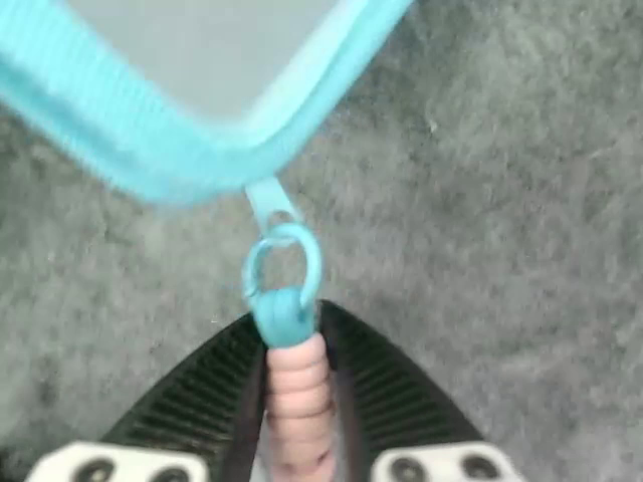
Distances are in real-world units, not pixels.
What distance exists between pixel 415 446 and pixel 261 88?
0.141 meters

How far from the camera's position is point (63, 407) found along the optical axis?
219 millimetres

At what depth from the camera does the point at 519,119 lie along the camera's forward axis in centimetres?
18.5

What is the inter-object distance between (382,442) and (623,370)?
0.644 feet

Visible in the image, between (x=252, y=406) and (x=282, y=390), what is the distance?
0.049 feet

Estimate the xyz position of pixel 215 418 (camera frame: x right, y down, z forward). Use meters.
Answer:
(-0.022, 0.034, 0.088)

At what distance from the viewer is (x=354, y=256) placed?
0.200 metres

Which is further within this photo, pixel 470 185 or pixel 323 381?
pixel 470 185

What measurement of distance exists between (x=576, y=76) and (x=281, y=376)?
162mm

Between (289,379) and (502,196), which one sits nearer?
(289,379)

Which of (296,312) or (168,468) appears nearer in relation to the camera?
(168,468)

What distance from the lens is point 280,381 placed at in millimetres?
114

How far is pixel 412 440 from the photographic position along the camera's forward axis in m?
0.083

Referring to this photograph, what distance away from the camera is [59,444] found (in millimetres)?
226

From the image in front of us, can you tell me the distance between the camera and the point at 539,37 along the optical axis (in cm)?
17.6

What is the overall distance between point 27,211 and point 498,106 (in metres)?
0.198

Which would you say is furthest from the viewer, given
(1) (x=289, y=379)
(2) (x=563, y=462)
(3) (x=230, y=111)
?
(2) (x=563, y=462)

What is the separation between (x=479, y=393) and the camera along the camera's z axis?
224 mm

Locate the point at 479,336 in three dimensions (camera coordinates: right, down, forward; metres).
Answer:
(0.070, 0.045, 0.215)

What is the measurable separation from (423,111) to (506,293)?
0.092m

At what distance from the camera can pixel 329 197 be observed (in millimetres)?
191

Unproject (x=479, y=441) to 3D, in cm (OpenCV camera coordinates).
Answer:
(2.7, 3.6, 8.2)

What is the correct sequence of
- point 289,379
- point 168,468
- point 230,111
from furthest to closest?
point 230,111, point 289,379, point 168,468
